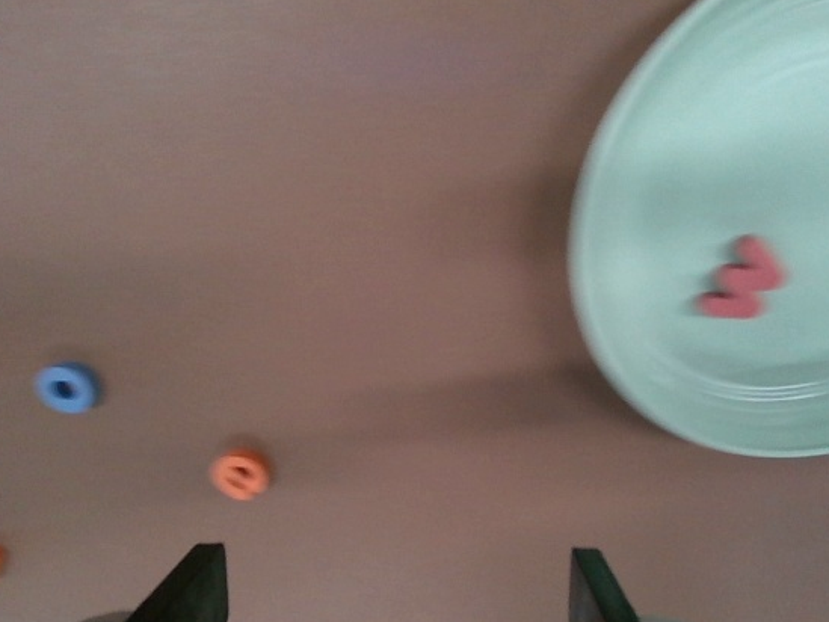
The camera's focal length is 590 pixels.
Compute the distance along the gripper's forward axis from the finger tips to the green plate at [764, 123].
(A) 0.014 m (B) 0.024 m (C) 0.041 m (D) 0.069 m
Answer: D
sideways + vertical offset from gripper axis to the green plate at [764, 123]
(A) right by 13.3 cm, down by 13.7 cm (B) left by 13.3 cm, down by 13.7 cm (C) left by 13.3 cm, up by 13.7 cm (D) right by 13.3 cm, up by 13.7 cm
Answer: D
